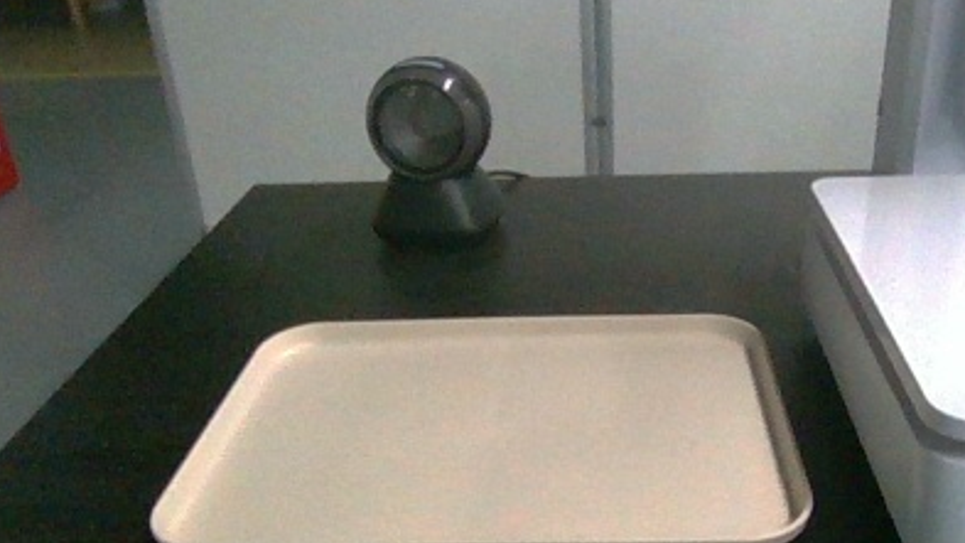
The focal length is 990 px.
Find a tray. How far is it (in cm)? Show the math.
Location: (455, 433)
Endpoints: (198, 442), (790, 432)
Size in pixels = sqrt((790 - 198)^2 + (442 - 432)^2) = 592 px
True size ≈ 30.1 cm
Depth = focal length * true size / size in pixels = 990 * 30.1 / 592 = 50.3 cm
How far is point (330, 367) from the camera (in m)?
0.590
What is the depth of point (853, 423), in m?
0.490
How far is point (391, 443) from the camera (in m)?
0.518
